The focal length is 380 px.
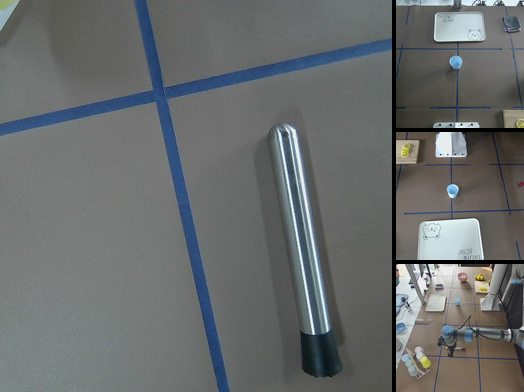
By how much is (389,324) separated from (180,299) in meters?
0.185

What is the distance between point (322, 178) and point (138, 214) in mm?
159

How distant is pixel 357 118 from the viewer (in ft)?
1.074

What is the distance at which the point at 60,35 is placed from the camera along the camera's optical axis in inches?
12.20

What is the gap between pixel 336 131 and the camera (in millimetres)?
327

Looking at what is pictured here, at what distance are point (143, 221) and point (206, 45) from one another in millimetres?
157

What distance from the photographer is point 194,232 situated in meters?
0.327

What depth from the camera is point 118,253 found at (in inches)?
12.81

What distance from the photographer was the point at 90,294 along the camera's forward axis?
327mm

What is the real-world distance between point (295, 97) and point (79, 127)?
183 mm

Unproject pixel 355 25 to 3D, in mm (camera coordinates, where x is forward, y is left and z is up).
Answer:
(322, -131, 141)

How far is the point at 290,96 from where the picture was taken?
32.3cm

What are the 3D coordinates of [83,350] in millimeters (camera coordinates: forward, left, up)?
(330, 100, -136)

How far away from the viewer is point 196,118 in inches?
12.62

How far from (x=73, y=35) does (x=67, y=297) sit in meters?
0.223

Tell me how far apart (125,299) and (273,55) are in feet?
0.792

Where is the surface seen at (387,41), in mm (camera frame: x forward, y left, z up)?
(324, -158, 128)

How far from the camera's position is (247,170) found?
12.83 inches
